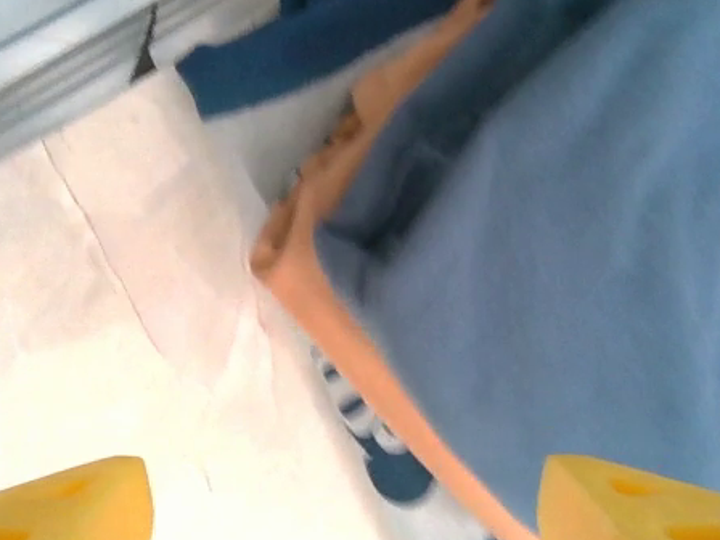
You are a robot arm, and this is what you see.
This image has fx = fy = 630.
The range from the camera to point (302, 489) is 21 cm.
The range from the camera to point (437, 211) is 13 cm.
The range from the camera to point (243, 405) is 20 cm.
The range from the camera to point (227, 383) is 19 cm.
